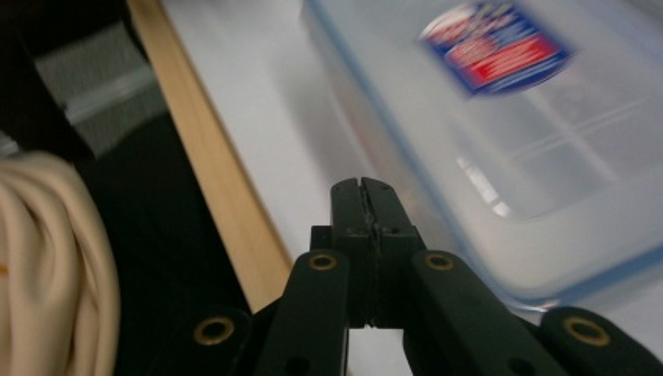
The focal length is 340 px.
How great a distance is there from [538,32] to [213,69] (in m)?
0.22

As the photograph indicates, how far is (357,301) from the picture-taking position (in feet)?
0.26

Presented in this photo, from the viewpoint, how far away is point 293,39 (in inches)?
10.72

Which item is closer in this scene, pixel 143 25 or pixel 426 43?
pixel 426 43

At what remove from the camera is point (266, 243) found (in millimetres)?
199

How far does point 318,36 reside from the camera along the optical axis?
17.5cm

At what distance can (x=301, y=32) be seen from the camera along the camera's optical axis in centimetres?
27.5

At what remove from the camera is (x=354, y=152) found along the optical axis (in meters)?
0.22

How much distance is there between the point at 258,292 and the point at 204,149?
107mm

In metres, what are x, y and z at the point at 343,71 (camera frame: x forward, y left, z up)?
(0.161, -0.006, 0.055)

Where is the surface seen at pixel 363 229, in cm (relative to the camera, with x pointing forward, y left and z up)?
(8.3, -0.8, -1.0)

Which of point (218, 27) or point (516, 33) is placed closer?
point (516, 33)

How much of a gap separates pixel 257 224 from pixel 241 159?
4.7 cm

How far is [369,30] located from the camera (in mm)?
165

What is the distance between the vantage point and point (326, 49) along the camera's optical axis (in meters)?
0.17

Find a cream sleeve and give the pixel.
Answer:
(46,259)

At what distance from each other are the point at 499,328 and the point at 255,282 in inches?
6.17

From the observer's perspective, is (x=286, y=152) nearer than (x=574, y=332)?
No
